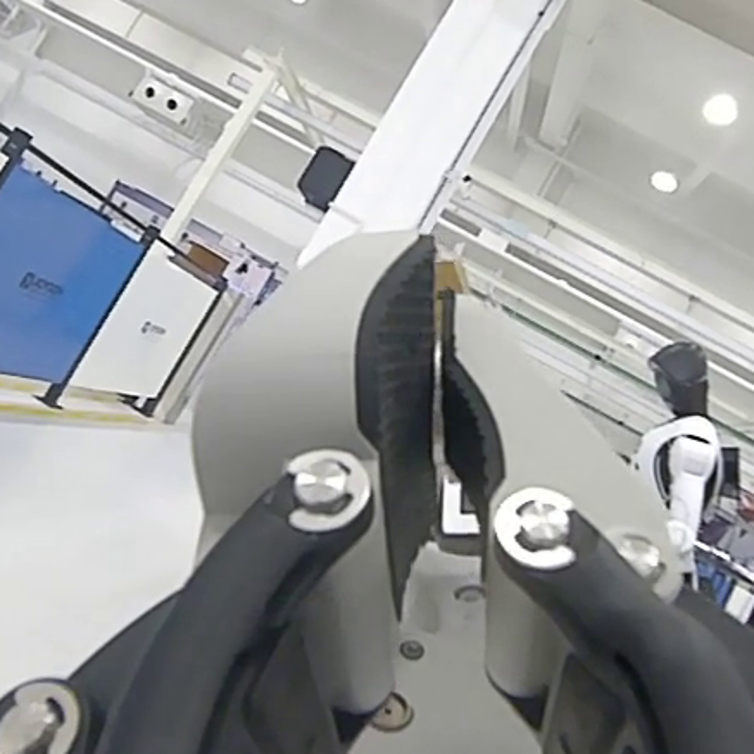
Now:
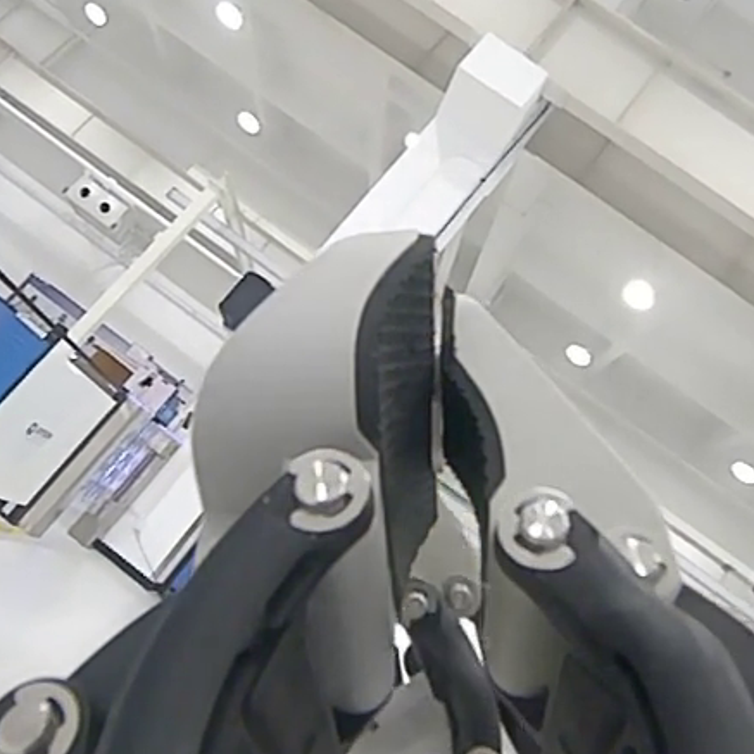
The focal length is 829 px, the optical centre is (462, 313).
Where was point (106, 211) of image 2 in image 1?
[173, 107]
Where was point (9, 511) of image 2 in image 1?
[141, 404]
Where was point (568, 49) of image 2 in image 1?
out of view
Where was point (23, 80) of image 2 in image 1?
out of view
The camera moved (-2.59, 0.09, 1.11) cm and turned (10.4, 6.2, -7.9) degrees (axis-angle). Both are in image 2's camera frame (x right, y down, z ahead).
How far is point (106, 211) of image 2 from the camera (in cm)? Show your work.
Same point in image 1: (173, 107)
Lens distortion: small
Without the rotation = (173, 107) rotated by (-10.4, -6.2, 7.9) degrees = (101, 212)
Shift in x = 101 - 106 = -5 px, too small to triangulate
Estimated depth ≈ 669.7 cm
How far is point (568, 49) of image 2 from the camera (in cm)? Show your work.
Same point in image 1: out of view, so can't triangulate
Estimated depth ≈ 466.2 cm
